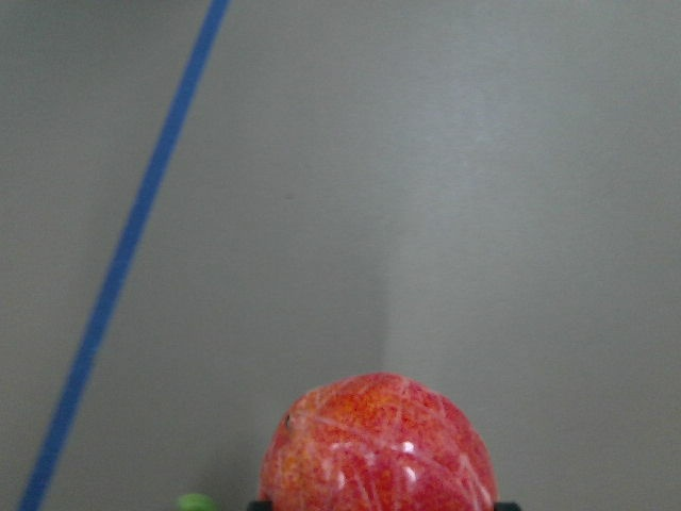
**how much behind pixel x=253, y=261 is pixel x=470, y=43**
0.047m.

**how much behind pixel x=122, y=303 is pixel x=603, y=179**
0.047m.

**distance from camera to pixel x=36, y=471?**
Depth: 0.229m.

